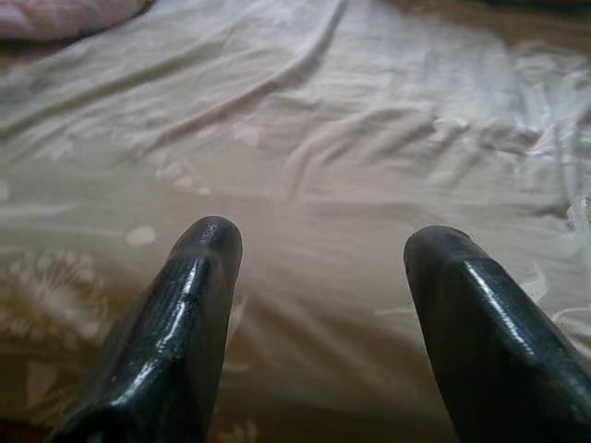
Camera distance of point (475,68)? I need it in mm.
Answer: 526mm
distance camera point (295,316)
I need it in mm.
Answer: 279mm
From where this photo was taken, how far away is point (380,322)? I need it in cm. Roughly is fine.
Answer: 28cm
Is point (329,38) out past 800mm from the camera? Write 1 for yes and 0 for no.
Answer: 0
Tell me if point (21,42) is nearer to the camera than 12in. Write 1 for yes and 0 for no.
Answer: 0
